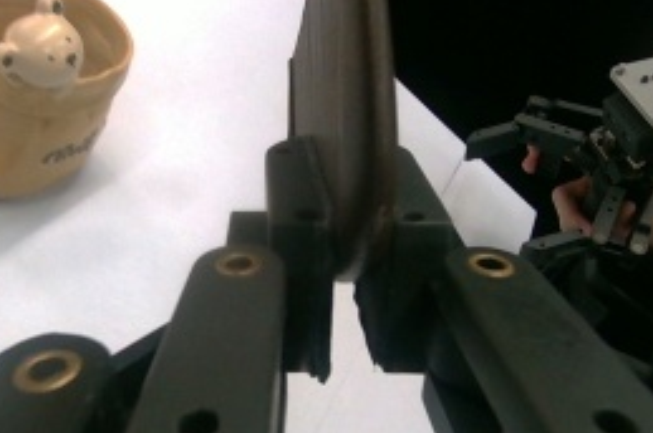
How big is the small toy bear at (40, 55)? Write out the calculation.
Actual size ≈ 2.9 cm
Opposite edges: (15, 81), (70, 26)
Size in pixels = √((70 − 15)² + (81 − 26)²) = 78 px
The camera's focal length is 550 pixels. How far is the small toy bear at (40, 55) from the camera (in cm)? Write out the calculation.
Distance from the camera = focal length × actual size ÷ size in pixels = 550 × 2.9 ÷ 78 = 20.4 cm
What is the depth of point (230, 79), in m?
0.425
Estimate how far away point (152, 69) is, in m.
0.379
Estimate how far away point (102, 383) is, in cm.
6.1
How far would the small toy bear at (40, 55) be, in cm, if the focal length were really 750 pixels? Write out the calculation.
Distance from the camera = focal length × actual size ÷ size in pixels = 750 × 2.9 ÷ 78 = 27.9 cm
